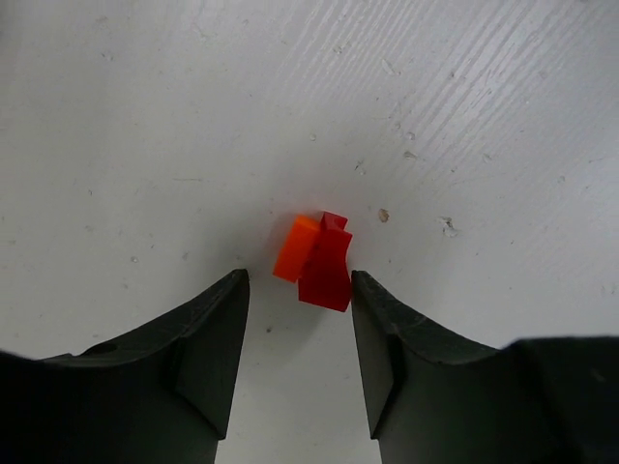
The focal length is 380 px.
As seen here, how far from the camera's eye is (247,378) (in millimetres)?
177

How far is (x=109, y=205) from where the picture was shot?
13.7 cm

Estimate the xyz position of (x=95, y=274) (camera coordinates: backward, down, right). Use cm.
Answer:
(-14.9, 1.5, -8.6)

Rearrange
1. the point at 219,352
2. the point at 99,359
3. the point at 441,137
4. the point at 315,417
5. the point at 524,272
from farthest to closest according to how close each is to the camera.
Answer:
the point at 315,417 > the point at 524,272 > the point at 441,137 > the point at 219,352 > the point at 99,359

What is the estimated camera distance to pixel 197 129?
0.13 m

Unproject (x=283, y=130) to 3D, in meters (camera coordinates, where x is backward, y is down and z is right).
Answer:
(-0.129, -0.037, -0.010)

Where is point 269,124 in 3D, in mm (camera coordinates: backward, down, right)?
(-128, -38, -15)

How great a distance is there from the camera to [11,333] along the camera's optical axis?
0.520 feet

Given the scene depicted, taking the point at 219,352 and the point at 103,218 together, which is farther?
the point at 103,218

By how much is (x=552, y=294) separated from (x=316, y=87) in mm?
136

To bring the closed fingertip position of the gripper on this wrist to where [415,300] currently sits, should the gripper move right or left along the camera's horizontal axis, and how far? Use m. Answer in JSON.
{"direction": "right", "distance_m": 0.050}

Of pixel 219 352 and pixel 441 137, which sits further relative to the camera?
pixel 441 137

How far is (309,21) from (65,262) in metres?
0.13

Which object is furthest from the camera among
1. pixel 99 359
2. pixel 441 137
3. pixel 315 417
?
pixel 315 417

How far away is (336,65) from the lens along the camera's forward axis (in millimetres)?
122

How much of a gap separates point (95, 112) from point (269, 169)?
60mm

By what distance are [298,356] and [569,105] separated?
5.74 inches

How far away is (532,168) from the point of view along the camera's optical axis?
0.14 meters

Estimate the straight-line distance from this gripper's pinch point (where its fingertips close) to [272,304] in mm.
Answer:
20

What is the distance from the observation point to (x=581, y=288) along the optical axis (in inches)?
6.55

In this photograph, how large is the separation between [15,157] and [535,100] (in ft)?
0.59

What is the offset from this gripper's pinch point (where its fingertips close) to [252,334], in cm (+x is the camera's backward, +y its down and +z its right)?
(-1.7, 2.7, -2.0)

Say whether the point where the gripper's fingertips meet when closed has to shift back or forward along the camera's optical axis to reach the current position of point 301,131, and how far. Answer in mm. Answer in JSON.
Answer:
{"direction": "back", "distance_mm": 19}

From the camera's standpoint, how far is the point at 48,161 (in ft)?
0.42

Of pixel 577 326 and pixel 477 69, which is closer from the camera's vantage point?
pixel 477 69

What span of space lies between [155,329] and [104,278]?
0.08 metres

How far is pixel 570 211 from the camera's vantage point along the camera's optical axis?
0.15 meters
